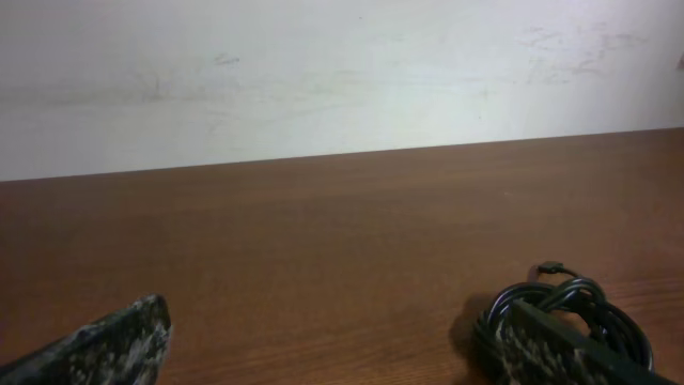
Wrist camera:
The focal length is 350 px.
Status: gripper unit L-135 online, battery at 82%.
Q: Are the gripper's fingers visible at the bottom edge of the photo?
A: Yes, dark, mottled fingers are visible at the bottom edge.
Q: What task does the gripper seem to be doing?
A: It seems to be reaching for or handling a coiled black cable, though the exact task isn't certain.
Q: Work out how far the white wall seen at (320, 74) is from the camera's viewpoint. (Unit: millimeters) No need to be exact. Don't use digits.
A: Five hundred sixty-nine millimetres
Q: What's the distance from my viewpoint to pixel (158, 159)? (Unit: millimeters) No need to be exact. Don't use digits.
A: Five hundred eighty-seven millimetres
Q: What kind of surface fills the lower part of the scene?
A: It is a brown surface that looks like a wooden tabletop.
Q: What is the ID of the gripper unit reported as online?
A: The gripper unit's ID is L-135.
